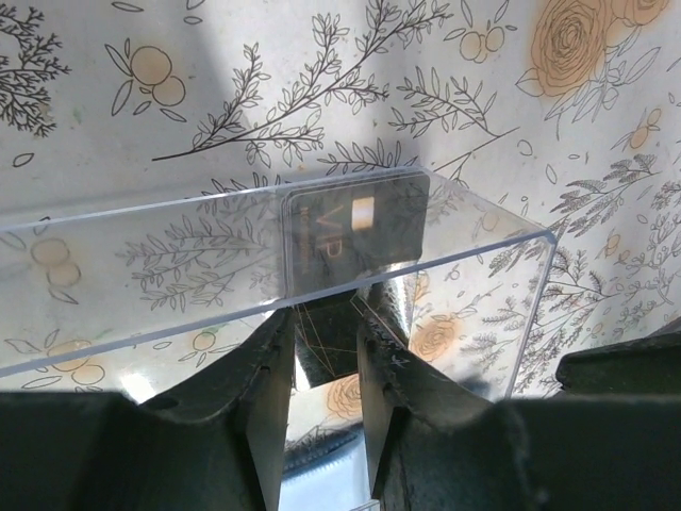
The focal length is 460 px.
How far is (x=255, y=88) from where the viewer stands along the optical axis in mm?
133

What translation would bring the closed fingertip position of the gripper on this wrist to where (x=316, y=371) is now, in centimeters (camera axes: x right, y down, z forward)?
(-0.4, 2.6, 3.6)

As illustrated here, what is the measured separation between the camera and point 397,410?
68 millimetres

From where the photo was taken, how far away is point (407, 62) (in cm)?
15.1

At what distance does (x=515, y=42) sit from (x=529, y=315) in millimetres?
147

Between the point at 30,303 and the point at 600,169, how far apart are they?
241 mm

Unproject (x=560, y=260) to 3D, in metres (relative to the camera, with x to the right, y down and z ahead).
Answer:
(0.115, 0.003, 0.242)

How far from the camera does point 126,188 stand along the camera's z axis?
0.427ft

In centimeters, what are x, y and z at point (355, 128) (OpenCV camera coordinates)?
(0.5, -4.3, 15.4)

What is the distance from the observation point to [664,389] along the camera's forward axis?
0.432ft

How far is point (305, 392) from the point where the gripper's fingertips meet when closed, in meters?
0.069

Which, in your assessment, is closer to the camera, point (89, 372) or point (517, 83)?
point (89, 372)

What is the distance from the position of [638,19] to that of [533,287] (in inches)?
5.03

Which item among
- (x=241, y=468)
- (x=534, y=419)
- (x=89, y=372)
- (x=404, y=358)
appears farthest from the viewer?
(x=89, y=372)

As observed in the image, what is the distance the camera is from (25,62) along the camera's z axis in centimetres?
10.7

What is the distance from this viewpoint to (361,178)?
16.4cm

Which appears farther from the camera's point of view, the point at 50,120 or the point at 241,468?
the point at 50,120

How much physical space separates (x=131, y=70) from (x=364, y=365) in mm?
96

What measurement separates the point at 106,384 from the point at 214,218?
71 mm

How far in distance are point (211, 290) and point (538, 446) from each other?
139 millimetres

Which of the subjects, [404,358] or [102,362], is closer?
[404,358]

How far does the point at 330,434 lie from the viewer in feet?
0.745

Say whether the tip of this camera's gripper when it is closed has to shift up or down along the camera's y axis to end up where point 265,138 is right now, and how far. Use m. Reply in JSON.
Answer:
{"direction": "up", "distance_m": 0.056}

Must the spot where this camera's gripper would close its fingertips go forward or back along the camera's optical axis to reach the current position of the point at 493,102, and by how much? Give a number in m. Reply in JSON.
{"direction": "forward", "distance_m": 0.025}

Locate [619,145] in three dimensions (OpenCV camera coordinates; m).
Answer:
(0.133, -0.052, 0.219)

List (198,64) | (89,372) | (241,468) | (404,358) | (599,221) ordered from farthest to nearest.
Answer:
(599,221) > (89,372) > (198,64) > (404,358) > (241,468)

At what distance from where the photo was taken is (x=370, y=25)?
0.140 m
